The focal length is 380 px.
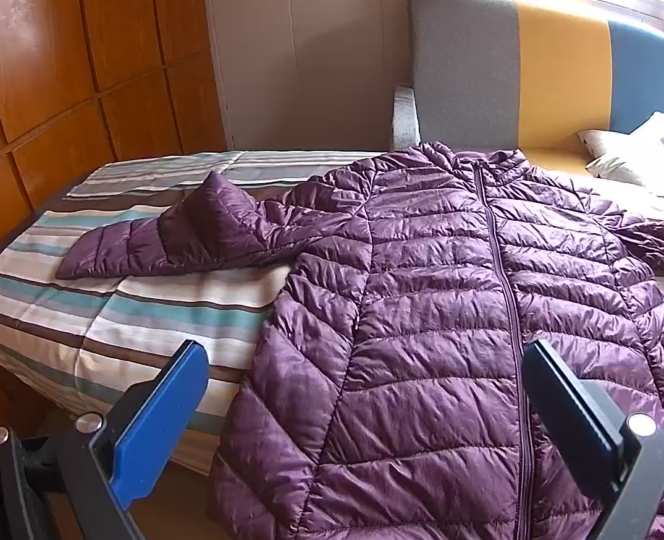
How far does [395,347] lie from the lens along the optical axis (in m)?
0.270

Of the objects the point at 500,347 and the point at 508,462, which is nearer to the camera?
the point at 508,462

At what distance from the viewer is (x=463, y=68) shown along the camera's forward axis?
105.8 cm

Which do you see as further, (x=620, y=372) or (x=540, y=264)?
(x=540, y=264)

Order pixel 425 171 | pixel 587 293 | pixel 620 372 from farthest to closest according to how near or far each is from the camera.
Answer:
pixel 425 171 → pixel 587 293 → pixel 620 372

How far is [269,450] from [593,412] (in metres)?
0.200

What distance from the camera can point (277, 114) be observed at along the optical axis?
1.652 metres

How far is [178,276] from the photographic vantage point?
1.407 ft

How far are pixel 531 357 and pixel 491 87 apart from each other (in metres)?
1.235

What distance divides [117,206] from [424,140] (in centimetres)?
96.2

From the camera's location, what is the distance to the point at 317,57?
1436 mm

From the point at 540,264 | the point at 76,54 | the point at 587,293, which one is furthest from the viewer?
the point at 76,54

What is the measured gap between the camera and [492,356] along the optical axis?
257 millimetres

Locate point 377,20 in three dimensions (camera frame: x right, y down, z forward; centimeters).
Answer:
(16.6, -98.7, 127.4)

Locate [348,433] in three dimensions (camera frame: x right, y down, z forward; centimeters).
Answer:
(0.9, 10.5, 22.8)

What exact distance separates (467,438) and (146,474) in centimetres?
19.7

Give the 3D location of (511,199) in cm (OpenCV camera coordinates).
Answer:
(23.4, -8.9, 45.0)

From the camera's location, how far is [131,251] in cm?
44.2

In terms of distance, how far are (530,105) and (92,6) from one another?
146.8cm

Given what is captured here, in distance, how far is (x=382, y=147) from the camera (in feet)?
5.354

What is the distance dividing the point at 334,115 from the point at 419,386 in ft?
5.079

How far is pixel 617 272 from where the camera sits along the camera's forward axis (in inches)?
12.92

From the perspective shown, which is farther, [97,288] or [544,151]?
[544,151]
